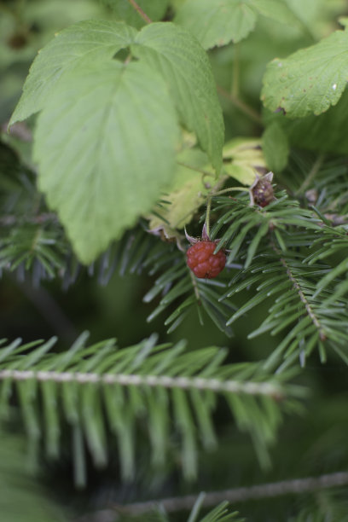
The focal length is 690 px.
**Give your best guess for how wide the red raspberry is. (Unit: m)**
0.013 metres

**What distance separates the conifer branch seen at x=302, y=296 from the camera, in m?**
0.221 metres

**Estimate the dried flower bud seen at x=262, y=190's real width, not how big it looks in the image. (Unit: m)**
0.009 metres

